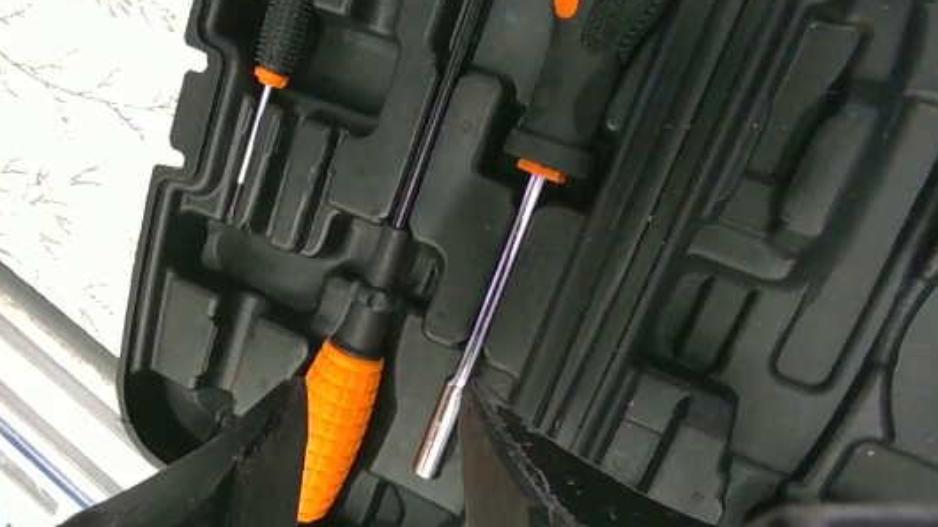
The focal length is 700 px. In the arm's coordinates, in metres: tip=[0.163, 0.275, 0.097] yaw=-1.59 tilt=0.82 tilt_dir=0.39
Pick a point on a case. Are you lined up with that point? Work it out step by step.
Case: at (722, 313)
Going straight down, the gripper lands at: (470, 341)
Error right in the picture ≈ 0.070 m
Error up in the picture ≈ 0.010 m
Picture right, in the arm's axes = (cos(yaw), sin(yaw)) = (cos(-1.59), sin(-1.59)) = (-0.019, -1.000)
Picture up, in the arm's axes = (-sin(yaw), cos(yaw)) = (1.000, -0.019)
Move = error right * picture right + error up * picture up = 0.070 * (-0.019, -1.000) + 0.010 * (1.000, -0.019) = (0.009, -0.070) m
New position = tip + move = (0.163, 0.275) + (0.009, -0.070) = (0.172, 0.205) m
Length of the move = sqrt(0.009^2 + (-0.070)^2) = 0.071 m
Lined up (within 0.02 m)? 0.071 >= 0.02, so no
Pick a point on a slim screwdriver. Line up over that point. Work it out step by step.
Slim screwdriver: at (291, 4)
Going straight down, the gripper lands at: (470, 341)
Error right in the picture ≈ -0.058 m
Error up in the picture ≈ 0.103 m
Picture right, in the arm's axes = (cos(yaw), sin(yaw)) = (cos(-1.59), sin(-1.59)) = (-0.019, -1.000)
Picture up, in the arm's axes = (-sin(yaw), cos(yaw)) = (1.000, -0.019)
Move = error right * picture right + error up * picture up = -0.058 * (-0.019, -1.000) + 0.103 * (1.000, -0.019) = (0.104, 0.056) m
New position = tip + move = (0.163, 0.275) + (0.104, 0.056) = (0.267, 0.331) m
Length of the move = sqrt(0.104^2 + 0.056^2) = 0.118 m
Lined up before moving (within 0.02 m)? 0.118 >= 0.02, so no
